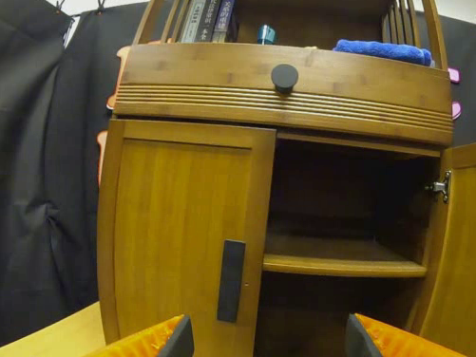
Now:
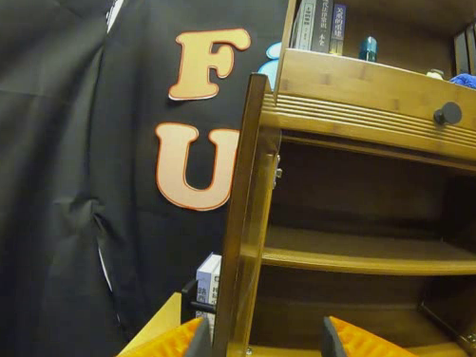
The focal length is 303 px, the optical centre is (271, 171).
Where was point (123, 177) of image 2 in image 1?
[73, 182]
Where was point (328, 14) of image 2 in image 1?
[214, 9]
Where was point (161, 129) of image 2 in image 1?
[101, 137]
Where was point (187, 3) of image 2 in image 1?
[130, 19]
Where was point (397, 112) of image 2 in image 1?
[231, 86]
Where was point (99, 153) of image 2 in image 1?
[53, 161]
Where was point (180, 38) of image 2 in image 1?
[121, 52]
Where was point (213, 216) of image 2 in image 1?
hidden
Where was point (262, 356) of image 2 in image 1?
hidden
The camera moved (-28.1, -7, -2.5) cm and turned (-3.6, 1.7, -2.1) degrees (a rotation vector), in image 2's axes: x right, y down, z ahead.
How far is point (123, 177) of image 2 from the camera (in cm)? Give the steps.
Same point in image 1: (73, 182)
Lens distortion: too large to triangulate
Estimated depth ≈ 105.8 cm
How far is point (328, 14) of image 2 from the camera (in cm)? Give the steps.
Same point in image 1: (214, 9)
Lens distortion: too large to triangulate
Estimated depth ≈ 65.0 cm
